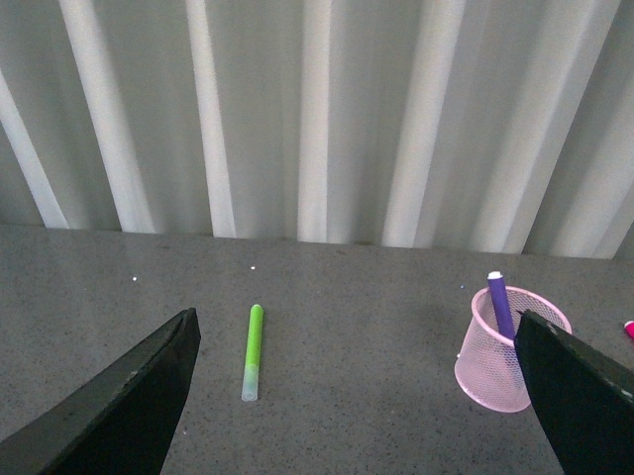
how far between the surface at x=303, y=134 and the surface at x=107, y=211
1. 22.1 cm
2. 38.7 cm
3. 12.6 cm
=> 2
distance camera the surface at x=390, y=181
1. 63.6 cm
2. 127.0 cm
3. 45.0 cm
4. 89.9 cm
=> 1
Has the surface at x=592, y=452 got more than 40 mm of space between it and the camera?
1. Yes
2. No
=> 1
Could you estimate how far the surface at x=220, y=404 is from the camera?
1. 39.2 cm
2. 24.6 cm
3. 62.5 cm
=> 1
